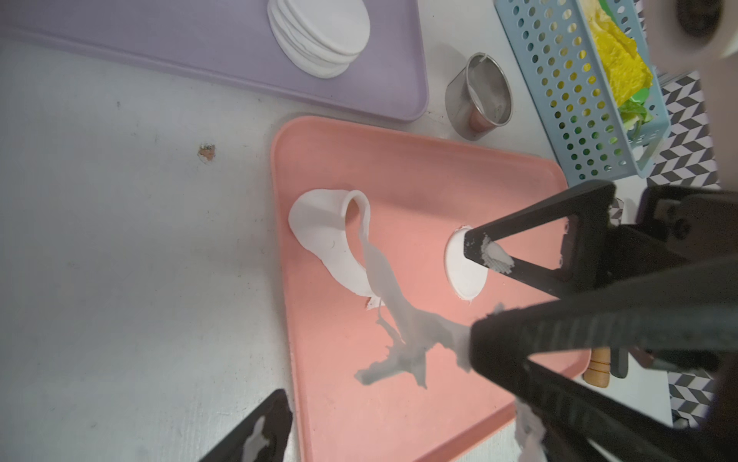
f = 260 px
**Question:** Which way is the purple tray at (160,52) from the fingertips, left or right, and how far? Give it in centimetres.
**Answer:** left: 14.6 centimetres

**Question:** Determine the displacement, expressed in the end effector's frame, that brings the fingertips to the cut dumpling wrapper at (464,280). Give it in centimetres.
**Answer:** right: 8.4 centimetres / down: 6.8 centimetres / forward: 16.4 centimetres

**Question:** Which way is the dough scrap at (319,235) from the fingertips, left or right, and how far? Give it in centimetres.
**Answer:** left: 5.0 centimetres

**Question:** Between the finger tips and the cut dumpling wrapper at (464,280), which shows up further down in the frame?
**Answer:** the finger tips

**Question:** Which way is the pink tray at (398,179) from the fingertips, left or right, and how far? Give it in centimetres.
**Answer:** right: 1.5 centimetres

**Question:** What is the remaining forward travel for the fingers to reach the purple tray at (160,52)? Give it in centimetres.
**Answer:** 14.0 centimetres

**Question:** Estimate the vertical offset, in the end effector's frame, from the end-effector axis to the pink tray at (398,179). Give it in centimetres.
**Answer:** up: 2.5 centimetres

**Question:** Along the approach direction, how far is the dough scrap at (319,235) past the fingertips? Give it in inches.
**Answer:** 4.8 inches

